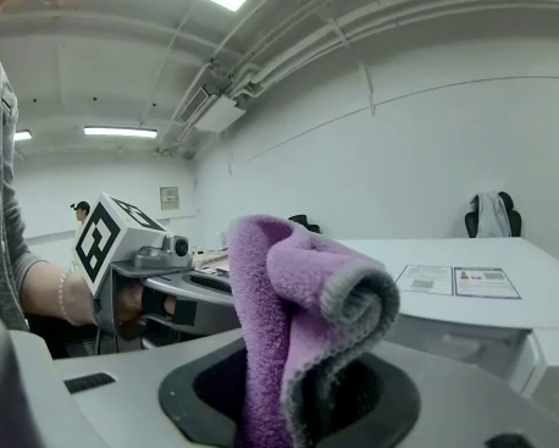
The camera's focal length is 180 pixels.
Compare the depth of the spot at pixel (326, 77) and the spot at pixel (418, 285). Which is farther?
The spot at pixel (326, 77).

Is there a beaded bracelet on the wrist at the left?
Yes, there is.

If I'm looking through this camera, how far away is the spot at pixel (217, 125)? Round it. Write numbers in words.
Three hundred eight centimetres.

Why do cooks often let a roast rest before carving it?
Resting helps the meat hold on to its juices when it is cut.

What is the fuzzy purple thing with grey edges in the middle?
It is a folded cloth or towel.

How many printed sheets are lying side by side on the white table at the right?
Two sheets

Say the depth of the purple cloth at (297, 331). Round it. Write numbers in words.
Seven centimetres.

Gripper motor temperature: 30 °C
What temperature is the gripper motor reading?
30 °C

